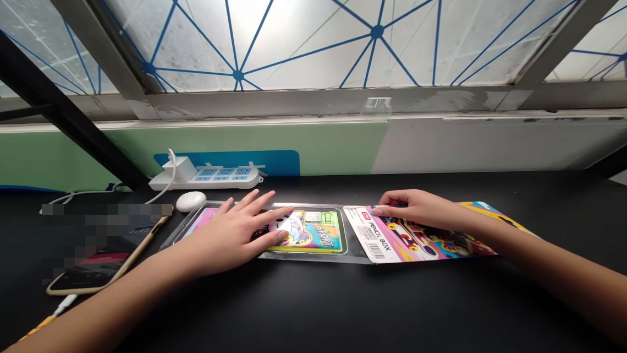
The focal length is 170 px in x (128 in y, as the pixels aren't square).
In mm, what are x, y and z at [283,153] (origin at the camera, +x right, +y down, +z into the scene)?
(-73, -73, 406)

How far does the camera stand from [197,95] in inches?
13.64

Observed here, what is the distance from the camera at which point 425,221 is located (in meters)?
0.262

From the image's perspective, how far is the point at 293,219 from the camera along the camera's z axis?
0.274 meters

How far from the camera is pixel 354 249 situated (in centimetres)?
23.7

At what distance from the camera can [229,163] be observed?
41.2 cm

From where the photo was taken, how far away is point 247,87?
0.346 m

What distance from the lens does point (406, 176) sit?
1.528 ft

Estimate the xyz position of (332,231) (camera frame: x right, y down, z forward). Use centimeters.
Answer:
(2.6, 10.5, 25.8)

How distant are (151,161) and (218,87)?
0.940 feet

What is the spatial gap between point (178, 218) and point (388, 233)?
0.365 meters

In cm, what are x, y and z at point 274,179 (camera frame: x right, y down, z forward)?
(-11.5, 1.1, 49.5)

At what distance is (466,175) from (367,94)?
1.147 feet

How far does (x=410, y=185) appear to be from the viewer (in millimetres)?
468

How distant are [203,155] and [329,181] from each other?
334mm

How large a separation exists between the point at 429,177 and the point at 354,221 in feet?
0.999

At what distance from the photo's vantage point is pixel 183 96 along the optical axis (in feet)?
1.123

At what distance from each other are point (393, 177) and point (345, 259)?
32.3cm
